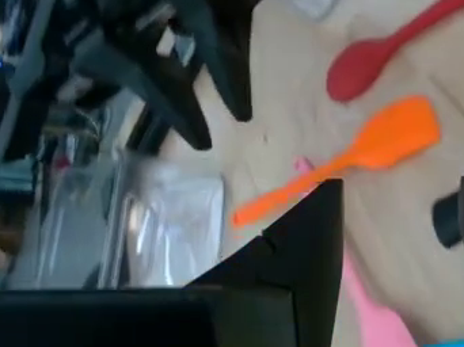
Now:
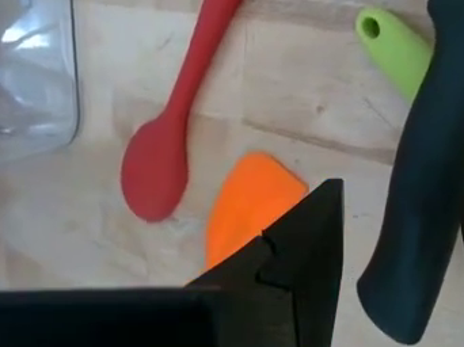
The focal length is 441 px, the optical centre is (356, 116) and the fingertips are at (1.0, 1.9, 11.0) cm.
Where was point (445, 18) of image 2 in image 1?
out of view
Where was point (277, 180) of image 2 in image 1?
[425, 122]
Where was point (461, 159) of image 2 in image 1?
out of view
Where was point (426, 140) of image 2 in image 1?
out of view
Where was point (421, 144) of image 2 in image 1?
out of view
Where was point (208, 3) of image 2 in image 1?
out of view
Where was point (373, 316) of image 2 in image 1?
[434, 218]
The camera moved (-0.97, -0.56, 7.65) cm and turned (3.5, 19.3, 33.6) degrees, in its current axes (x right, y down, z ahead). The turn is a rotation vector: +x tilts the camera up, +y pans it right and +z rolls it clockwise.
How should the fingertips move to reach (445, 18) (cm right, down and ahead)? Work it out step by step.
Same point in image 1: out of view, so can't triangulate
Estimated depth ≈ 12.0 cm
Right of the camera = (x - centre x) · depth / focal length = (445 - 356) · 12.0 / 441 = 2.4 cm
Down from the camera = (y - centre y) · depth / focal length = (18 - 116) · 12.0 / 441 = -2.7 cm
From the fingertips = (right, down, depth) - fingertips = (2.4, -2.7, 12.0) - (1.0, 1.9, 11.0) = (1.4, -4.6, 1.0) cm
Between the fingers? no
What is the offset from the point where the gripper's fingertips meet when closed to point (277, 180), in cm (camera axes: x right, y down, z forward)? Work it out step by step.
Same point in image 1: (425, 122)
Lens distortion: small
Corrected for the turn = (425, 122) rotated by (-3.5, -19.3, -33.6) degrees = (283, 151)
Parallax in y = 151 - 180 = -29 px
Pixels from centre = 151 - 116 = 35 px
Depth = (focal length · move down - pixels from centre · move ahead) / parallax = (441 · (-0.56) - 35 · 7.65) / (-29) = (-246.96 - 267.75) / (-29) = -514.71 / (-29) = 17.7 cm
Right of the camera = (x - centre x) · depth / focal length = (277 - 356) · 17.7 / 441 = -3.2 cm
Down from the camera = (y - centre y) · depth / focal length = (180 - 116) · 17.7 / 441 = 2.6 cm
From the fingertips = (right, down, depth) - fingertips = (-3.2, 2.6, 17.7) - (1.0, 1.9, 11.0) = (-4.2, 0.7, 6.7) cm
Between the fingers? no
